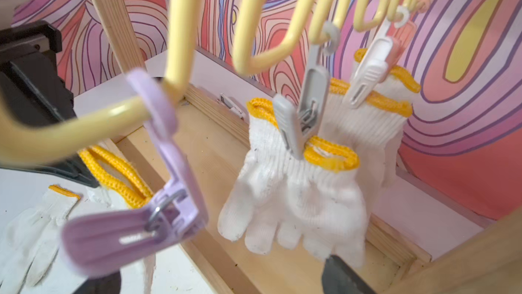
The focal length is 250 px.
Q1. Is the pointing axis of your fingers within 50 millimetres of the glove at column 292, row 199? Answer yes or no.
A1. no

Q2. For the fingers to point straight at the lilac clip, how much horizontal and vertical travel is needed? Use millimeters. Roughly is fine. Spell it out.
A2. thirty-four millimetres to the left, then twenty-nine millimetres up

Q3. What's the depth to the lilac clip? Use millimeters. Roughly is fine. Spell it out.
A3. sixty-six millimetres

